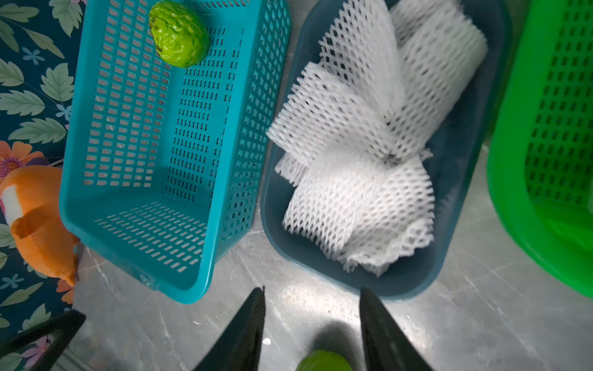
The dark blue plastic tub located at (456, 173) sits 6 inches from the gripper's fingertips.
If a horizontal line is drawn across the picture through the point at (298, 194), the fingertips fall below it.
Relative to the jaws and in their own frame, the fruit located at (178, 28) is 7 inches left, 5 inches up and 10 inches forward.
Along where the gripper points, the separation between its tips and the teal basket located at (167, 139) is 11 inches.
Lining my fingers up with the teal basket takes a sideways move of 9 inches left.
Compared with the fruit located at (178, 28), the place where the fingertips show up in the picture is lower.
